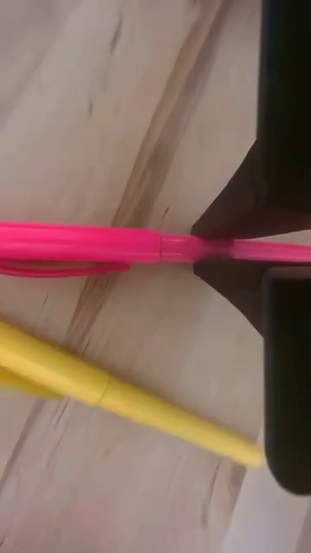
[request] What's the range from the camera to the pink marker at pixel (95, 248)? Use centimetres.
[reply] 8.9 centimeters.
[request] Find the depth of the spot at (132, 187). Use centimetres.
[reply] 10.4 centimeters.
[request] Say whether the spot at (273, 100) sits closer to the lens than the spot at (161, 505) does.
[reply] Yes.
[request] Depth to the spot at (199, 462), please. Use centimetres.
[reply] 11.1 centimeters.
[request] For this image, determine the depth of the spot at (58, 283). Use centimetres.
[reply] 9.5 centimeters.
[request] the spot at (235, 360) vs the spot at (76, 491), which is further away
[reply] The spot at (235, 360).
